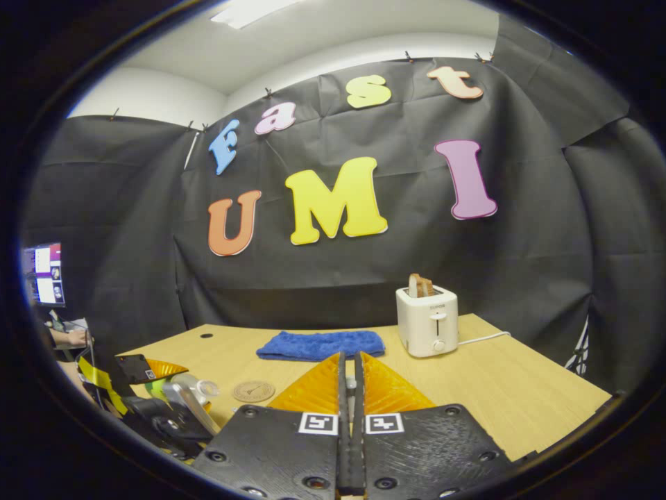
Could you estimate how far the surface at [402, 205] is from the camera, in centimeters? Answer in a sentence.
The camera is separated from the surface at [402, 205] by 65.1 cm.

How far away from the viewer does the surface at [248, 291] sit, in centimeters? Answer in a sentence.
The camera is separated from the surface at [248, 291] by 79.0 cm.

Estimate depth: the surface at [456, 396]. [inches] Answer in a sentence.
From the lens, the surface at [456, 396] is about 9.6 in away.

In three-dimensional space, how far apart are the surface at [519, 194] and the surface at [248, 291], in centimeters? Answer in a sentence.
The surface at [519, 194] and the surface at [248, 291] are 100.7 cm apart.

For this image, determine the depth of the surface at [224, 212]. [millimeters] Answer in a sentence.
The range from the camera to the surface at [224, 212] is 893 mm.

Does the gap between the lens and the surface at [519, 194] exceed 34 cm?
Yes

